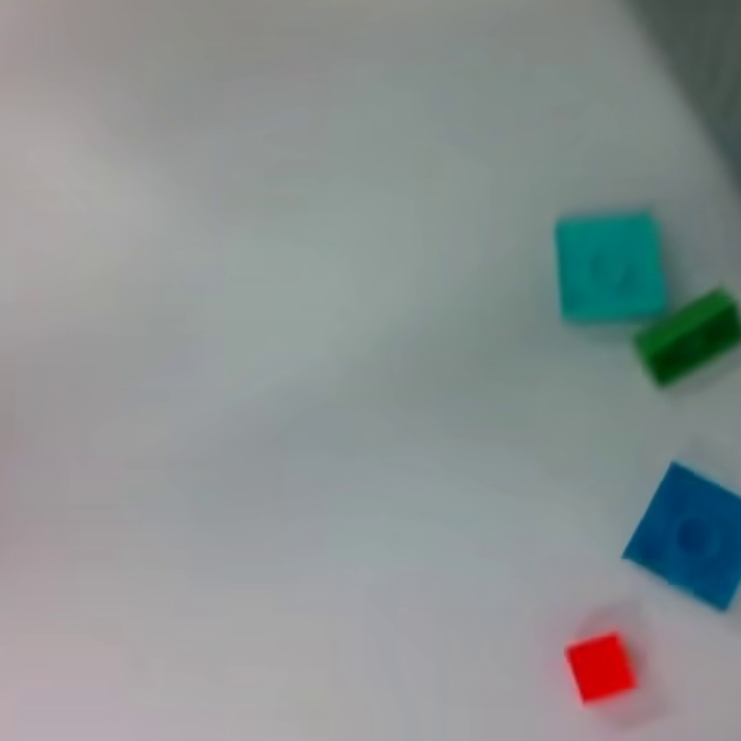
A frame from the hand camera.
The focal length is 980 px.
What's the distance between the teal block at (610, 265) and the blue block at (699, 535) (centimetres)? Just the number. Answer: 8.6
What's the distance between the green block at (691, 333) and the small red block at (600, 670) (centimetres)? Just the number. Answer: 10.1
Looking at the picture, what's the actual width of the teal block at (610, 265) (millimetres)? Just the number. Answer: 32
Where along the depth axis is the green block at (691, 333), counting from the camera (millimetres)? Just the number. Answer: 296
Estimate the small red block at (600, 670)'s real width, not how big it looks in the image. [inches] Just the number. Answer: 0.7
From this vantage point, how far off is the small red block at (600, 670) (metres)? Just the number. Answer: 0.277
